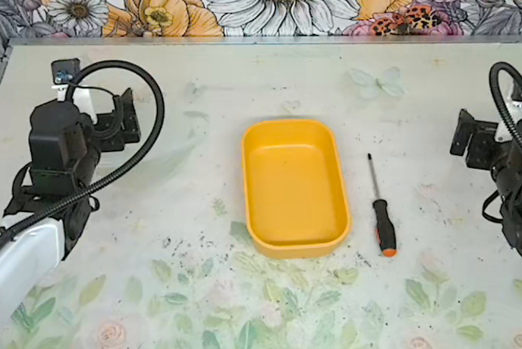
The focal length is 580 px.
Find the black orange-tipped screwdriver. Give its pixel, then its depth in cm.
(387, 239), 92.4 cm
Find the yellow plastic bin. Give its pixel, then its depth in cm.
(297, 204), 97.8 cm
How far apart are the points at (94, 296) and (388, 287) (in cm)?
45.8
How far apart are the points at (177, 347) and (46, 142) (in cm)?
38.9
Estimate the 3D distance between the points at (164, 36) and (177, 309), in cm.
61.0
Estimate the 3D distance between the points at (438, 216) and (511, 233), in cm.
30.2
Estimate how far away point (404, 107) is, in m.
1.148
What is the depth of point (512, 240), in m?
0.678
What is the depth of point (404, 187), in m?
1.016
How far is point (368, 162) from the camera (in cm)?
104.6
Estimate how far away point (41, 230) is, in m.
0.597
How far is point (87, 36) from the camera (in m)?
1.279
